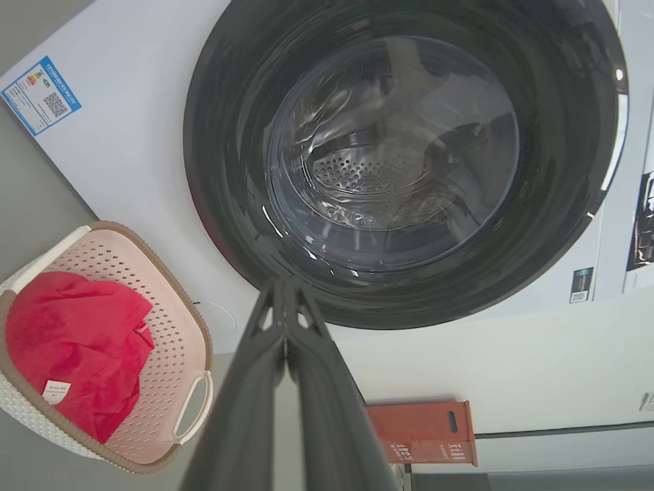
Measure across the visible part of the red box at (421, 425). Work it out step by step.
True size ≈ 29.2 cm
Edge pixels: (421, 401), (422, 463)
Size in pixels = sqrt((422 - 421)^2 + (463 - 401)^2) = 62 px
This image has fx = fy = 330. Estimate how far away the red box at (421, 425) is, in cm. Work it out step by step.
Distance = focal length * true size / size in pixels = 330 * 29.2 / 62 = 155.4 cm
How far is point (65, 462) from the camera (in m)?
0.434
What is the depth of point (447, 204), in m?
0.440
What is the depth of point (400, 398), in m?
1.626
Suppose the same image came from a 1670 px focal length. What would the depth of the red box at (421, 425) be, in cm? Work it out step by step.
Distance = focal length * true size / size in pixels = 1670 * 29.2 / 62 = 786.5 cm
